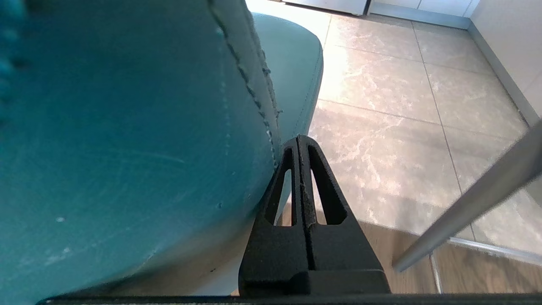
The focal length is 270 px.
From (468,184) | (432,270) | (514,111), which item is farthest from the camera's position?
(514,111)

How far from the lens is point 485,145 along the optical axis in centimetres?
120.9

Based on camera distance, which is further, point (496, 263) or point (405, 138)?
point (405, 138)

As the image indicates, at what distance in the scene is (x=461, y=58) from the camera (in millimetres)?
1762

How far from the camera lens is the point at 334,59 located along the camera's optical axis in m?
1.60

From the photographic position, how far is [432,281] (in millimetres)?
786

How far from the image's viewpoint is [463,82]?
1.56 metres

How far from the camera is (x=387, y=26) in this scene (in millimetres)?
1996

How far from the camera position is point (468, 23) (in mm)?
1920

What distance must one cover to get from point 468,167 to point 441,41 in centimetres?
124.2

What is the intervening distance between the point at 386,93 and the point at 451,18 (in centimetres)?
108.9

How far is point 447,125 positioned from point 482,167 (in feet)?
0.84

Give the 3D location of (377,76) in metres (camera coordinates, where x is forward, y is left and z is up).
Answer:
(1.508, -0.584, 0.434)

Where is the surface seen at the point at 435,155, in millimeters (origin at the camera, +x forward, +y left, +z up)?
(1139, -685, 1)

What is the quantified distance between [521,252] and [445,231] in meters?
0.51

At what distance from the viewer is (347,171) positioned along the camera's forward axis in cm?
103.5

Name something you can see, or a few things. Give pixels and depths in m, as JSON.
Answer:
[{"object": "tiled floor", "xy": [381, 127], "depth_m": 1.226}]

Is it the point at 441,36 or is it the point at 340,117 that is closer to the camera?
the point at 340,117
